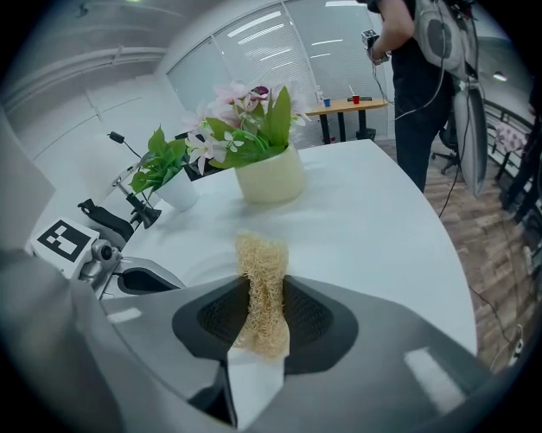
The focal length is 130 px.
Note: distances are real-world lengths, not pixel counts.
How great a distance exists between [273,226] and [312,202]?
70 millimetres

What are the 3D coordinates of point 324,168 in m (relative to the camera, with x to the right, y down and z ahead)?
(0.109, -0.096, 0.245)

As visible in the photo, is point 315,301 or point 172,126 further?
point 172,126

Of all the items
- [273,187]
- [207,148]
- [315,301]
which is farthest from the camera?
[273,187]

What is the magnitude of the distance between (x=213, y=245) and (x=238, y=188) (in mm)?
157

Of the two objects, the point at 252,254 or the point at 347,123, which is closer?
the point at 252,254

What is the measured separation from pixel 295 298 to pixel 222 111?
0.23m

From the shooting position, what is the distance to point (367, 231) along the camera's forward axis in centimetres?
13.4

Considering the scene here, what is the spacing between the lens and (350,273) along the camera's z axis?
11.3cm

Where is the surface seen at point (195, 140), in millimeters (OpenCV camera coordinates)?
(-107, -108, 155)

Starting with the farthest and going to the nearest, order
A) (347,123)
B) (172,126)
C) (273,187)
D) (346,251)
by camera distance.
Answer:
(172,126) → (347,123) → (273,187) → (346,251)

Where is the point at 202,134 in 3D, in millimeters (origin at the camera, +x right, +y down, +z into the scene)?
(-97, -116, 155)

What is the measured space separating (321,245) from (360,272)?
52 mm

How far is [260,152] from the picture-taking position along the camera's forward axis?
0.18 metres

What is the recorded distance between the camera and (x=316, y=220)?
171mm

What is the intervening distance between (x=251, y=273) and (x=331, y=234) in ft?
0.34

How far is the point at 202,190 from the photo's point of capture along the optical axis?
39.0cm

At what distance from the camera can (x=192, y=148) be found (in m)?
0.17

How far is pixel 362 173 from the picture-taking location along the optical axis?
200mm

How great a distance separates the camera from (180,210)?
0.34 metres

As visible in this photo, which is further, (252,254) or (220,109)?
(220,109)

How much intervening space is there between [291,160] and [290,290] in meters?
0.17

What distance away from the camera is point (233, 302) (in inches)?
3.11
